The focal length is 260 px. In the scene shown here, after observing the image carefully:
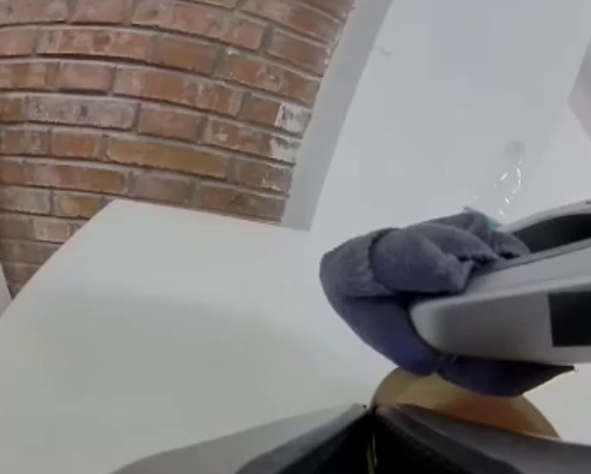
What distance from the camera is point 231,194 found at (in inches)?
19.91

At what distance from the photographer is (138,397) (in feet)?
0.377

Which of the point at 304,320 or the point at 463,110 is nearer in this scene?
the point at 304,320

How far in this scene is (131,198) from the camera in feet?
1.529

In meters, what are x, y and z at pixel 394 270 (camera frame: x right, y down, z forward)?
(0.029, 0.010, 0.072)

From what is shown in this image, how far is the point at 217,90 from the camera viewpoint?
0.423 meters

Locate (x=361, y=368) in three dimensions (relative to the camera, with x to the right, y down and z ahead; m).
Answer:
(0.045, 0.095, 0.167)

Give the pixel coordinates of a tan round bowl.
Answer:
(456, 399)

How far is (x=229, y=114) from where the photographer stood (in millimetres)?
445

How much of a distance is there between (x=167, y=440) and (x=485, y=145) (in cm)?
50.8

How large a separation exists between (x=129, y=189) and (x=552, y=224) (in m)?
0.566

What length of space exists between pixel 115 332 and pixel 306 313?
13.9 centimetres

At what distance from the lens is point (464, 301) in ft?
0.201

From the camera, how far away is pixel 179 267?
224 mm

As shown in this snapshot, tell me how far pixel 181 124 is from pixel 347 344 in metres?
0.440

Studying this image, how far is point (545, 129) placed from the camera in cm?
34.4

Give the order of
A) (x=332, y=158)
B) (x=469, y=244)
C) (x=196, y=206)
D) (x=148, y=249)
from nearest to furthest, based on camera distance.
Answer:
(x=469, y=244) < (x=148, y=249) < (x=332, y=158) < (x=196, y=206)

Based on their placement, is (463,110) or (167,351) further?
(463,110)
